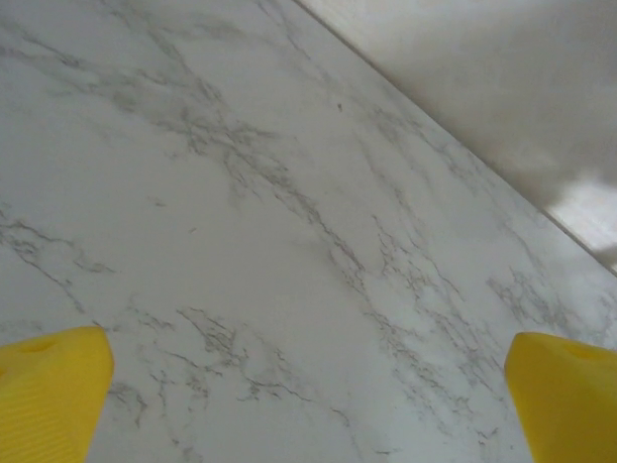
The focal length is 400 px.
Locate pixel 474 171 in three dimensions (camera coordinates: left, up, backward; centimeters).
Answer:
(-19.8, 7.1, -47.3)

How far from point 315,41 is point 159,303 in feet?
0.987

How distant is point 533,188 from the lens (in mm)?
517

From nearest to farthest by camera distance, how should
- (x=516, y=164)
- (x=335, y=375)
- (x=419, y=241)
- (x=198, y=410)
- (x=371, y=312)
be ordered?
(x=198, y=410) → (x=335, y=375) → (x=371, y=312) → (x=419, y=241) → (x=516, y=164)

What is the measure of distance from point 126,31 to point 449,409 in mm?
372

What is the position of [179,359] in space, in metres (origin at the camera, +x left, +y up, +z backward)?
(0.071, -0.070, -0.216)

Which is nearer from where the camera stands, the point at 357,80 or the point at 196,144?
the point at 196,144

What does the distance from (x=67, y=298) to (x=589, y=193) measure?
57.2 centimetres

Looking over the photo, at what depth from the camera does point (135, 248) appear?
0.224 meters

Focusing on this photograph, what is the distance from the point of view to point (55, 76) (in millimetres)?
234

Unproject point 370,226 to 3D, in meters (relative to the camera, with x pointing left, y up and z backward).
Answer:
(-0.052, 0.004, -0.338)

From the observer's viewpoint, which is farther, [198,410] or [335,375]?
[335,375]

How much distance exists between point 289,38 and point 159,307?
278mm

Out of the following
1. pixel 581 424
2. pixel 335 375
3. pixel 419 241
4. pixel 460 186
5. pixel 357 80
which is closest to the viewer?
pixel 581 424

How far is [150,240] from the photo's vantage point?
0.231m

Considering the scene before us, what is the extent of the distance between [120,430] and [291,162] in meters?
0.211

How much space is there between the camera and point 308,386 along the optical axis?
0.252m

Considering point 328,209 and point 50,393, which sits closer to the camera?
point 50,393

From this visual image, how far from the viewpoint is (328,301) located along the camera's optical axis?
0.285 m

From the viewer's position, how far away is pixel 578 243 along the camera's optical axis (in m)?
0.579

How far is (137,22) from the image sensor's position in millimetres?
282

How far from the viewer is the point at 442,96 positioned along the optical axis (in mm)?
446

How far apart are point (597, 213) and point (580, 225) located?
0.099 ft
